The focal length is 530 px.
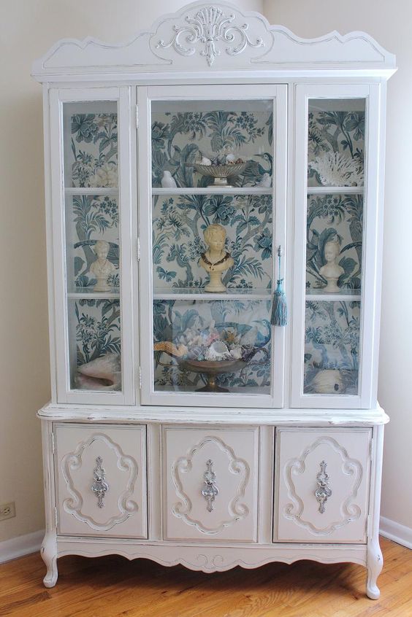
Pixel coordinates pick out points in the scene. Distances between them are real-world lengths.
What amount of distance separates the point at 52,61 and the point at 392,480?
2.37 meters

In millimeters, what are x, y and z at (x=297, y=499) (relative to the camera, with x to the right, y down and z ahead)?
(367, 768, 2123)

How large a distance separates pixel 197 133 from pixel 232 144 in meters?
0.15

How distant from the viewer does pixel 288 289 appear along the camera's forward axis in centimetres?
210

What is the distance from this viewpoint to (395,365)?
2.51 m

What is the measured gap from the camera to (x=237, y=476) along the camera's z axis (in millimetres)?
2121

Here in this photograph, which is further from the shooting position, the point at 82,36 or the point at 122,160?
the point at 82,36

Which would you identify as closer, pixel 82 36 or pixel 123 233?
pixel 123 233

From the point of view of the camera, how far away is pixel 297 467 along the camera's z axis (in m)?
2.11

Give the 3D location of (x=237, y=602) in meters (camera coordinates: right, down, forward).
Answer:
(0.12, 1.18, 2.12)

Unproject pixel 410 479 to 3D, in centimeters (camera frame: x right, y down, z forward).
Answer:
(96, 80, 248)

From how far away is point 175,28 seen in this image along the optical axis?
2004 millimetres

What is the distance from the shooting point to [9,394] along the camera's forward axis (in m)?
2.44

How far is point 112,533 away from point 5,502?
610mm

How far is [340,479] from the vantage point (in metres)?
2.11

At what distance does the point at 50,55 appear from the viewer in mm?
2021

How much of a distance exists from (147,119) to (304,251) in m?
0.80

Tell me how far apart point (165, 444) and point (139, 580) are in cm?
64

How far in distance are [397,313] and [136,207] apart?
1.31m

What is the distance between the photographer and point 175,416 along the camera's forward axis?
2.10 m
